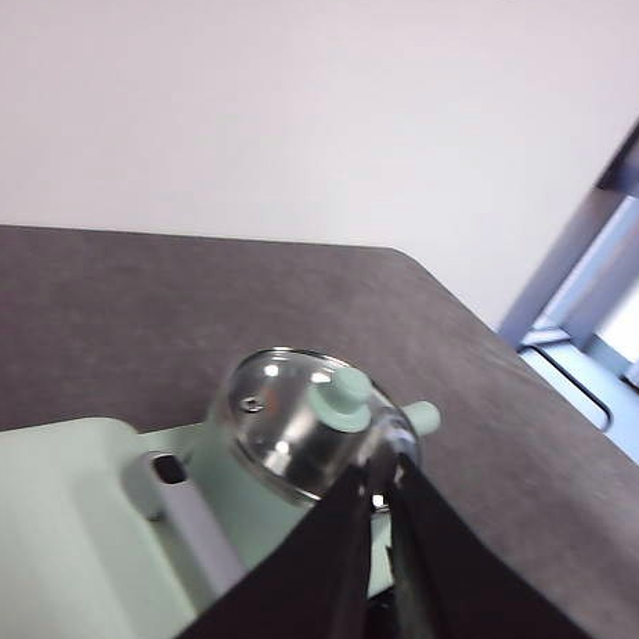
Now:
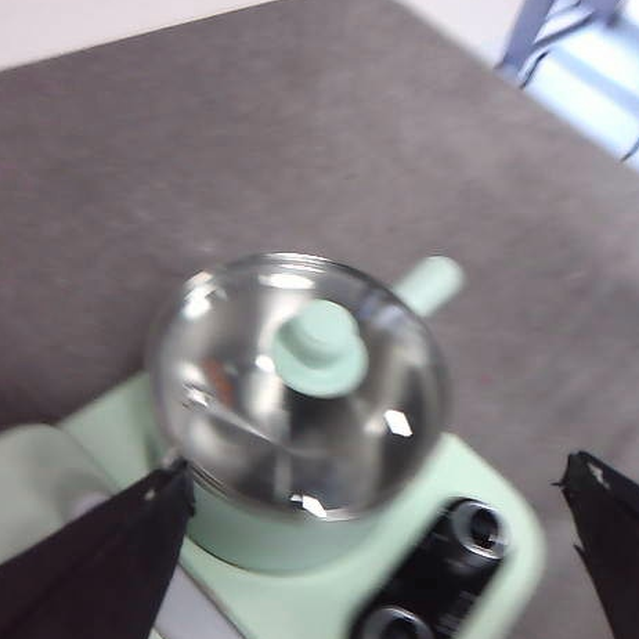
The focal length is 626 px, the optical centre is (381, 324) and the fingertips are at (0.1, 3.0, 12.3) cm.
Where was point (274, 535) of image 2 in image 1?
[277, 512]
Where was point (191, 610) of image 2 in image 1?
[210, 532]
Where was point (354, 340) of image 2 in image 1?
[368, 402]
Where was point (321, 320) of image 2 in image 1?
[351, 379]
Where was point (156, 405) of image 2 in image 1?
[221, 406]
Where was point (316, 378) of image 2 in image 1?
[337, 417]
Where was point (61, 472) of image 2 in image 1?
[123, 450]
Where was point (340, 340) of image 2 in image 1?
[361, 396]
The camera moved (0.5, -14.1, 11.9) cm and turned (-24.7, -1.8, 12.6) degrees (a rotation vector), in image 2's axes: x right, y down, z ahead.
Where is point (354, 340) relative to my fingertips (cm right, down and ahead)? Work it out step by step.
In image 1: (368, 402)
Lens distortion: small
Without the rotation = (368, 402) rotated by (24.7, 1.8, -12.6) degrees = (375, 127)
Disparity in y = 127 - 340 = -213 px
Pixels from centre = 127 - 324 = -197 px
Depth = (focal length × move down - pixels from centre × move ahead) / disparity = (626 × (-14.1) - (-197) × 11.9) / (-213) = (-8826.6 - (-2344.3)) / (-213) = -6482.3 / (-213) = 30.4 cm
Right of the camera = (x - centre x) × depth / focal length = (354 - 381) × 30.4 / 626 = -1.3 cm
Down from the camera = (y - centre y) × depth / focal length = (340 - 324) × 30.4 / 626 = 0.8 cm
From the fingertips = (right, down, depth) - fingertips = (-1.3, 0.8, 30.4) - (0.1, 3.0, 12.3) = (-1.4, -2.2, 18.1) cm
If I closed now, would that point be between the fingertips? no
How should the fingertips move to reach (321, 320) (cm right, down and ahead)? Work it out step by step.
In image 1: (351, 379)
Lens distortion: small
Without the rotation = (351, 379) rotated by (24.7, 1.8, -12.6) degrees = (352, 106)
Disparity in y = 106 - 320 = -214 px
Pixels from centre = 106 - 324 = -218 px
Depth = (focal length × move down - pixels from centre × move ahead) / disparity = (626 × (-14.1) - (-218) × 11.9) / (-214) = (-8826.6 - (-2594.2)) / (-214) = -6232.4 / (-214) = 29.1 cm
Right of the camera = (x - centre x) × depth / focal length = (321 - 381) × 29.1 / 626 = -2.8 cm
Down from the camera = (y - centre y) × depth / focal length = (320 - 324) × 29.1 / 626 = -0.2 cm
From the fingertips = (right, down, depth) - fingertips = (-2.8, -0.2, 29.1) - (0.1, 3.0, 12.3) = (-2.9, -3.2, 16.8) cm
If I closed now, would that point be between the fingertips? no
